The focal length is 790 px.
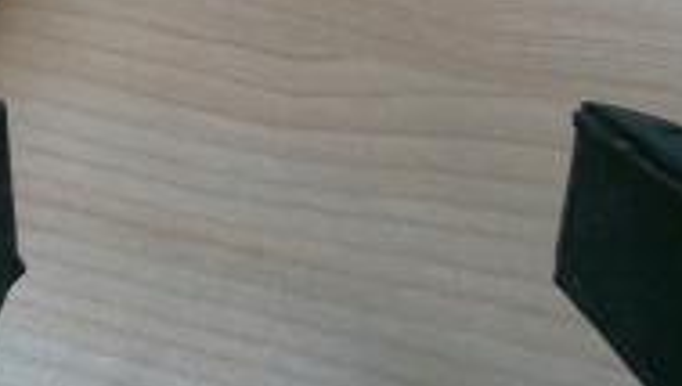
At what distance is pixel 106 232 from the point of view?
145 mm

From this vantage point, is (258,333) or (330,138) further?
(330,138)

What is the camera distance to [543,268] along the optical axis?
5.92 inches

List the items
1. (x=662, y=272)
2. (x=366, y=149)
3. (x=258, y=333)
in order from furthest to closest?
(x=366, y=149)
(x=258, y=333)
(x=662, y=272)

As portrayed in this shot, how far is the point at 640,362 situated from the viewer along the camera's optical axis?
91 mm

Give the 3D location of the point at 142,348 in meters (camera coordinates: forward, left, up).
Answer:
(0.135, 0.034, -0.027)

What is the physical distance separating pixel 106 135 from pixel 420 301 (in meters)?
0.069

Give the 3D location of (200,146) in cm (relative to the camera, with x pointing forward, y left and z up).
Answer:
(15.7, 2.9, 1.0)

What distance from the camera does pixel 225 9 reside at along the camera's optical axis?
0.176 meters

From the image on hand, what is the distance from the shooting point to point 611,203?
0.092 m

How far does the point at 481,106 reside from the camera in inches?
6.62

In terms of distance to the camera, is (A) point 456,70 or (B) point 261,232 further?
(A) point 456,70

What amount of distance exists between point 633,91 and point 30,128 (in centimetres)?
12.6

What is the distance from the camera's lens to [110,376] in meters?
0.132

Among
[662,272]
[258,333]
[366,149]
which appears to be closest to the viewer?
[662,272]

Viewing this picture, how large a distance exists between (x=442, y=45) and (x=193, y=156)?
6.1cm

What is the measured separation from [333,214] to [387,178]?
1.4cm

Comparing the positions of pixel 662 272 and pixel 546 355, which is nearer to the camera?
pixel 662 272

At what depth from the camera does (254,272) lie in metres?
0.144

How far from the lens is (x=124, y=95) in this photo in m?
0.161

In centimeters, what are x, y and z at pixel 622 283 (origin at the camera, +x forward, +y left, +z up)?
(9.2, -3.0, -0.9)

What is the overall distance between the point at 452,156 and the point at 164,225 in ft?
0.191

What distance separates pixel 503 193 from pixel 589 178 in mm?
62
